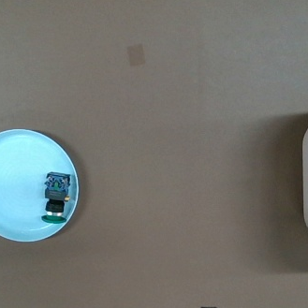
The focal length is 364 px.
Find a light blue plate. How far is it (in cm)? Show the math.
Pixel: (3, 184)
Edge pixels: (22, 129), (22, 242)
Apparent size = 242 - 129 = 113 px
Actual size ≈ 18.5 cm
Depth = focal length · actual size / apparent size = 364 · 18.5 / 113 = 59.6 cm
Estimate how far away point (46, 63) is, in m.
0.569
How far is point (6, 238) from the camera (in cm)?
62.3
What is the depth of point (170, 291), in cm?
61.4
